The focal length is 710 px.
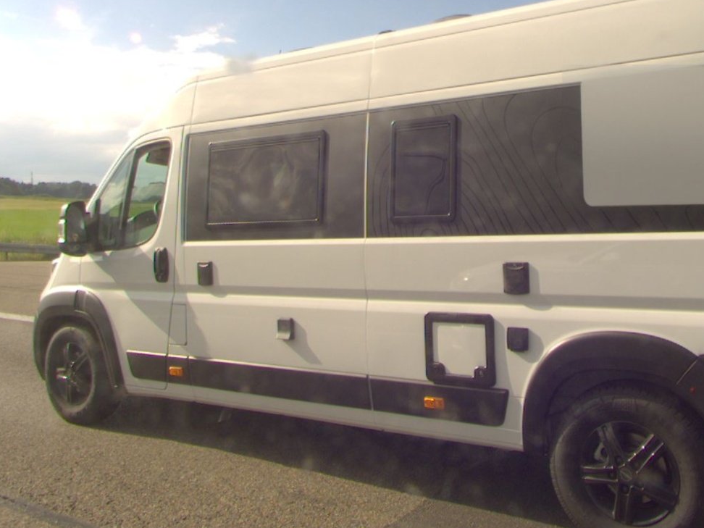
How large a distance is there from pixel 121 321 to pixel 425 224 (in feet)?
8.35

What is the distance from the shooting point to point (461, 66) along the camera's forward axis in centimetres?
350

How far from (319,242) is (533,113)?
140cm

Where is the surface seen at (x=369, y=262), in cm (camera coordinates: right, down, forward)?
(9, -1, 381)

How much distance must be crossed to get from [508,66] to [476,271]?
96 cm

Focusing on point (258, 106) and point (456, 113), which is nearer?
point (456, 113)

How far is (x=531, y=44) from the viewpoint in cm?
328

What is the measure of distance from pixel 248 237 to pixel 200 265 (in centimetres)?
40

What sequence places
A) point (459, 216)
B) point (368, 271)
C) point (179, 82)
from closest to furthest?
point (459, 216) < point (368, 271) < point (179, 82)

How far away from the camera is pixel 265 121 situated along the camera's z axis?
14.0 ft

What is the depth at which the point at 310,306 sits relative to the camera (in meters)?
4.06

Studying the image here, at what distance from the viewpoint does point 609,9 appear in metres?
3.08

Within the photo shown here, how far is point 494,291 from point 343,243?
0.93 m

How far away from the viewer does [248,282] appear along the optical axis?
4.35m

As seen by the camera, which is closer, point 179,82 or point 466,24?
point 466,24

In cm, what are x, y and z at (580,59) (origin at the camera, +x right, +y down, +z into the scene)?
(104, -90, 313)

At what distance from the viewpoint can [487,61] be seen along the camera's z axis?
11.3 feet

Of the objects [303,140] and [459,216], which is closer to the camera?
[459,216]

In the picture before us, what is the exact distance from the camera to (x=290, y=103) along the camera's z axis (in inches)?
164

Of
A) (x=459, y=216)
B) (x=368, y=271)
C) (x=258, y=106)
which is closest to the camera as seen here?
(x=459, y=216)

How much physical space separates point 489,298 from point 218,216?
6.16ft

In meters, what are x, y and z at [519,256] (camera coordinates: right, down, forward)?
(0.78, -0.03, 3.27)

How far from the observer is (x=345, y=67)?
396 cm
